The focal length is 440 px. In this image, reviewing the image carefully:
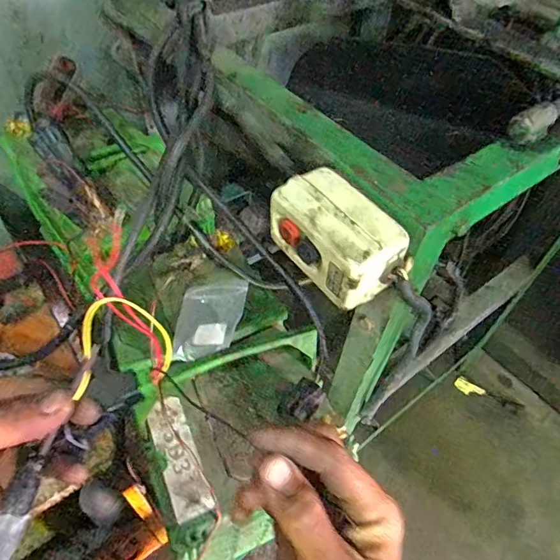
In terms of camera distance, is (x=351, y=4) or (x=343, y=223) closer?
(x=343, y=223)

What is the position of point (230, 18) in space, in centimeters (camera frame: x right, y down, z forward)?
(-6.1, -32.5, 54.7)

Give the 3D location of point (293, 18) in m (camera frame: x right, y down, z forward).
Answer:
(0.018, -0.365, 0.613)

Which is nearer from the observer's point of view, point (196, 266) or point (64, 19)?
point (196, 266)

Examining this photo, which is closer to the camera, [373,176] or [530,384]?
[373,176]

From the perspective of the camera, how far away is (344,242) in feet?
1.013

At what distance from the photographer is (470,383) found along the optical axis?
44.34 inches

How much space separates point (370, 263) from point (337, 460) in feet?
0.429

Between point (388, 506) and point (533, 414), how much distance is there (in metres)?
1.006

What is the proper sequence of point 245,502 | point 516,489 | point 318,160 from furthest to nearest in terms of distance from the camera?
point 516,489, point 318,160, point 245,502

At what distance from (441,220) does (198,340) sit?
0.239 metres

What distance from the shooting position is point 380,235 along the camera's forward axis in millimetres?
314

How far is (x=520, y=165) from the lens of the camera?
0.359m

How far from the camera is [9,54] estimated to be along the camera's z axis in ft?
1.960

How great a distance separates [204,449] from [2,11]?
600mm

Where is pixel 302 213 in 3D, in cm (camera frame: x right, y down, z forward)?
(1.6, -4.9, 32.4)

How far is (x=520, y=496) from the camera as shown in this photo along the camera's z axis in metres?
0.964

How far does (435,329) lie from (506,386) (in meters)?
0.515

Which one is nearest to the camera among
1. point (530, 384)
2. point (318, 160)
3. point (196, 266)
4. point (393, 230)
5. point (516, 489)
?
point (393, 230)

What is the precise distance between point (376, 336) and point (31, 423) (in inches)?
11.47

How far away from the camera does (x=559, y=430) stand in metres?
1.037

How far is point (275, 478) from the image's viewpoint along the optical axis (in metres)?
0.233

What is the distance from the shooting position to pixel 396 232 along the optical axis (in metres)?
0.316
